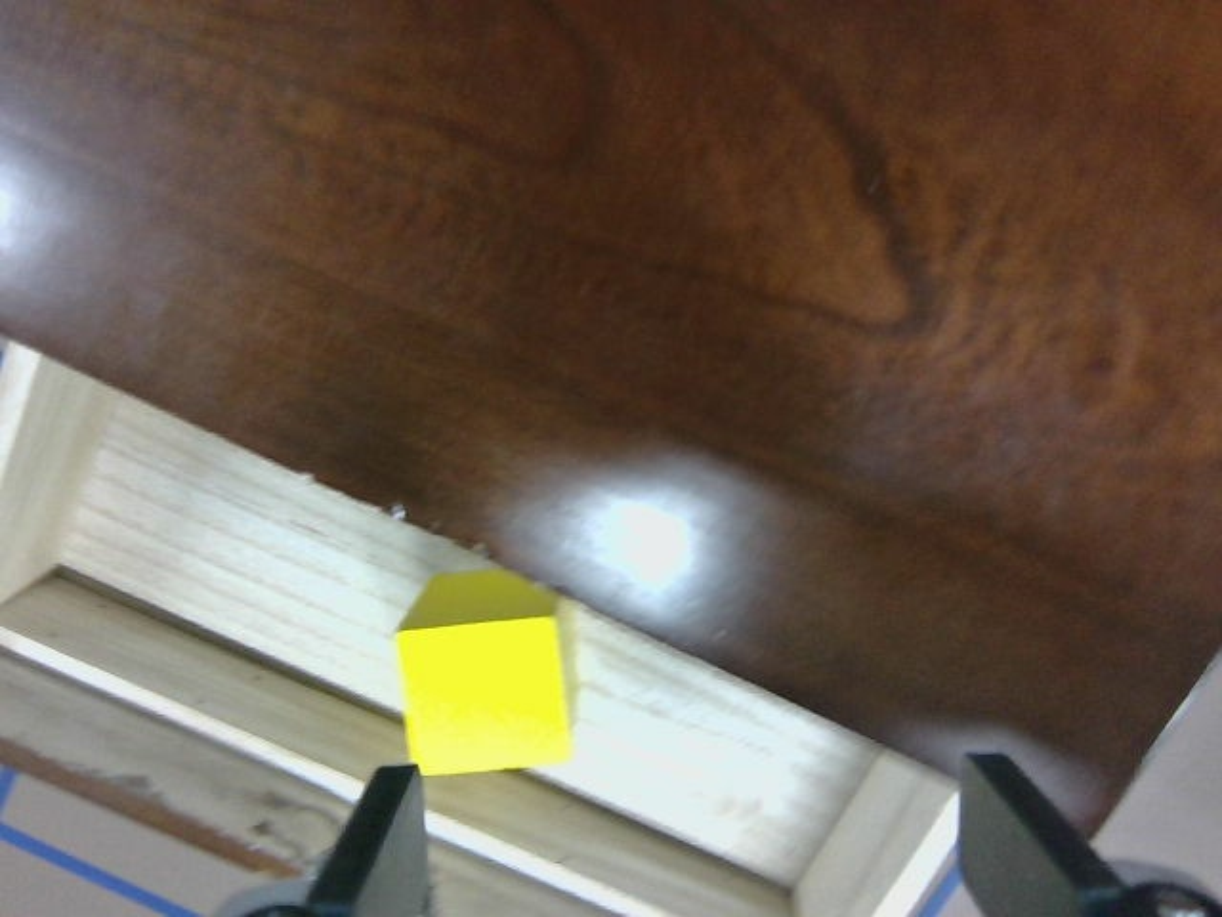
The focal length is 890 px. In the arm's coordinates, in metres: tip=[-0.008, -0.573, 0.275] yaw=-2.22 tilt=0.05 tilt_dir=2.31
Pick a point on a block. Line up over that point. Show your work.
Block: pixel (485, 648)
Where the gripper would land: (668, 641)
Gap right in the picture ≈ -0.055 m
Gap up in the picture ≈ -0.017 m
Picture right, in the arm's axes = (cos(yaw), sin(yaw)) = (cos(-2.22), sin(-2.22)) = (-0.605, -0.797)
Picture up, in the arm's axes = (-sin(yaw), cos(yaw)) = (0.797, -0.605)
Move = gap right · picture right + gap up · picture up = -0.055 · (-0.605, -0.797) + (-0.017) · (0.797, -0.605) = (0.020, 0.054) m
Goal = tip + move = (-0.008, -0.573) + (0.020, 0.054) = (0.012, -0.519) m
Distance to move = √(0.020² + 0.054²) = 0.058 m
Lined up before moving (within 0.02 m)? 0.058 ≥ 0.02, so no
